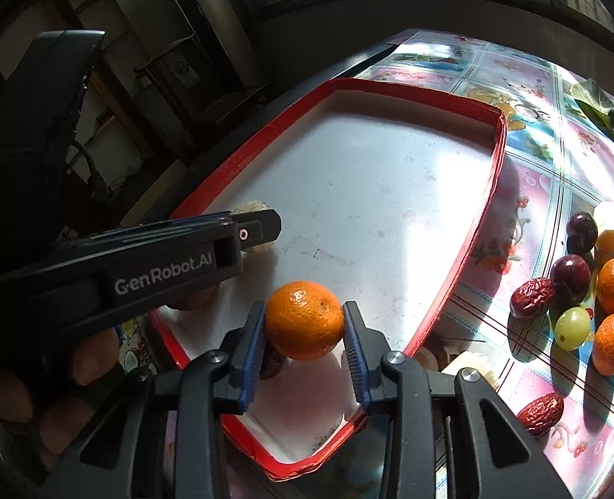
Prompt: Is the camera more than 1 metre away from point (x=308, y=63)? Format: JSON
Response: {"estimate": true}

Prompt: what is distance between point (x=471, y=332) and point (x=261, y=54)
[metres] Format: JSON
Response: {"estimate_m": 2.054}

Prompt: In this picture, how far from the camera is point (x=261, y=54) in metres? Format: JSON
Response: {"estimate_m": 1.467}

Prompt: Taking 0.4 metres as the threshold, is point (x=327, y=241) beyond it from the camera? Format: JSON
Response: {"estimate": false}

